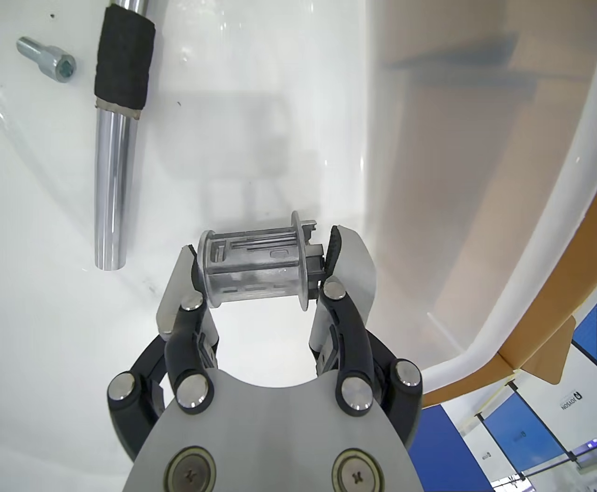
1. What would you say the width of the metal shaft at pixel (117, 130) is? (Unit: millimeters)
17 millimeters
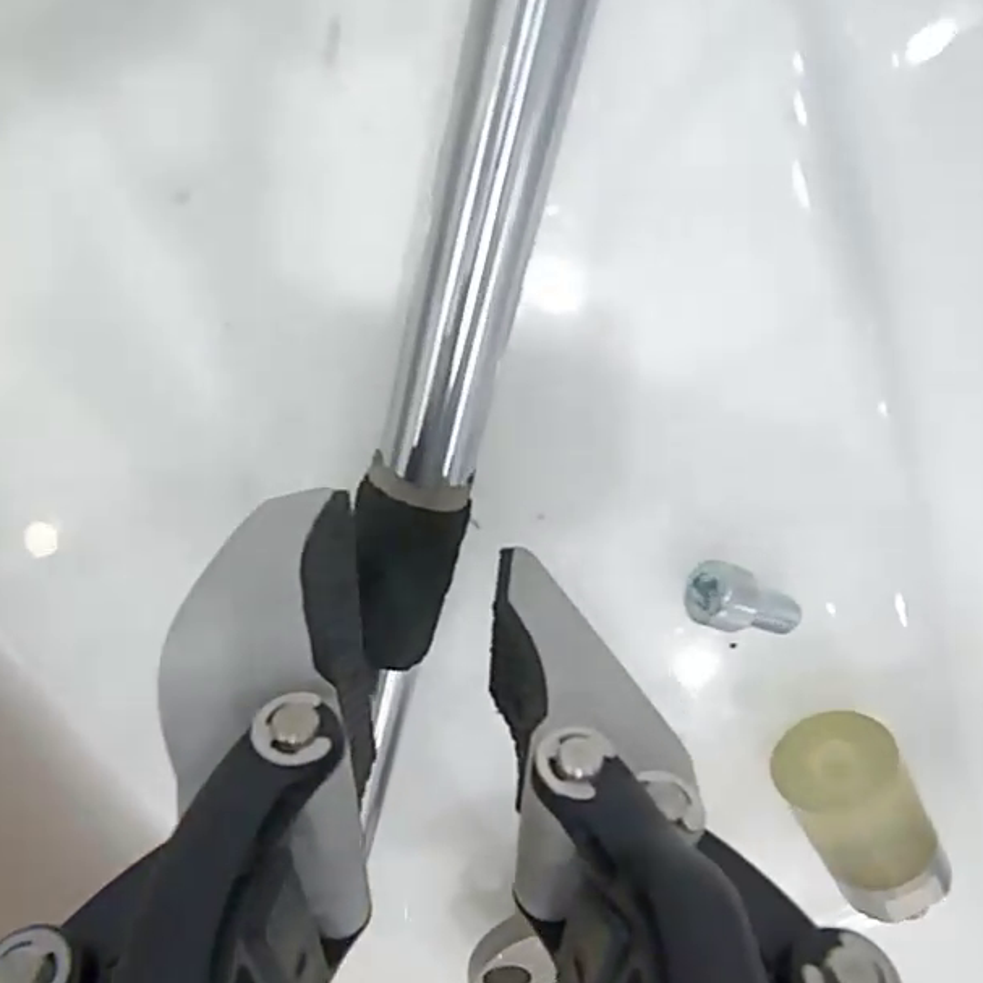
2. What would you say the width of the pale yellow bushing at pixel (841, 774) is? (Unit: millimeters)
24 millimeters
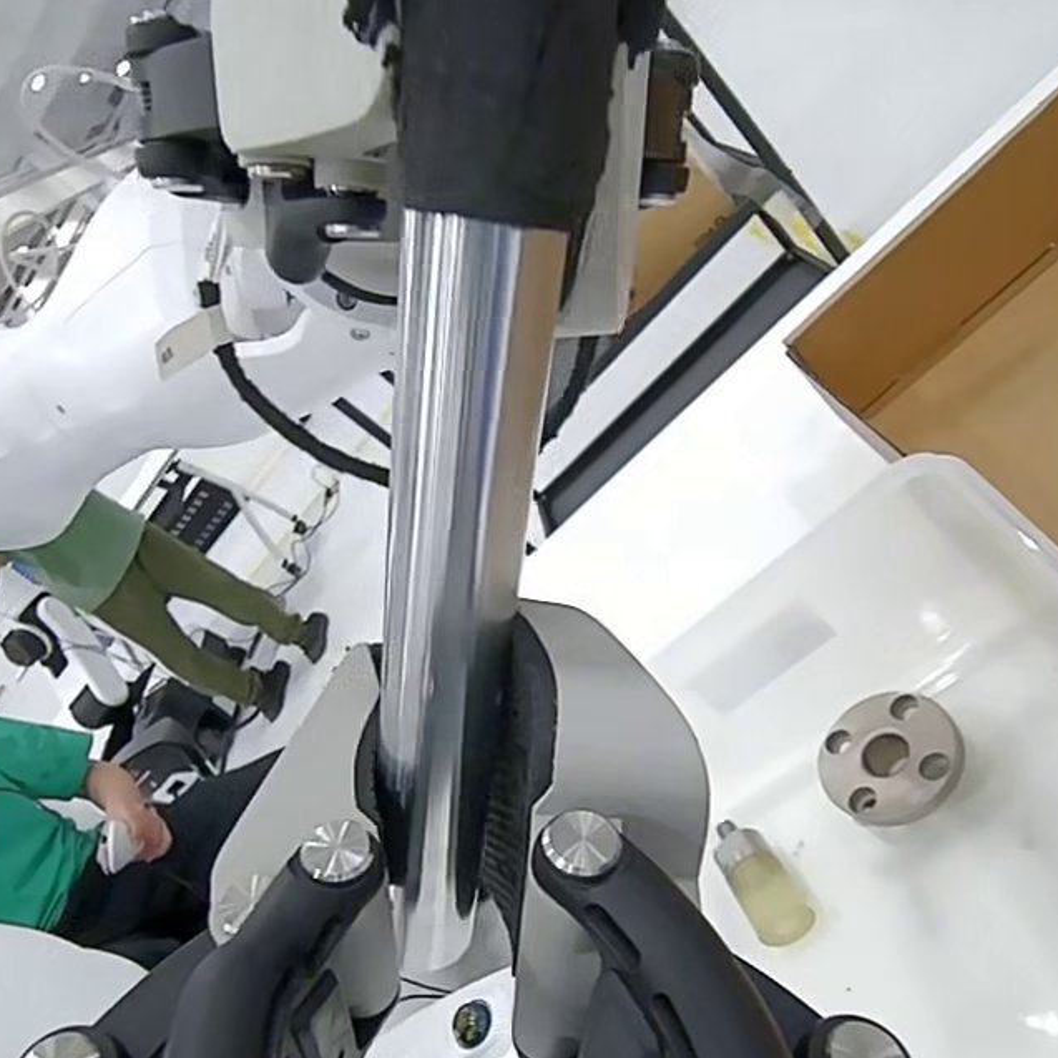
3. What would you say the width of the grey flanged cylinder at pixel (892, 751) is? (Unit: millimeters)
55 millimeters
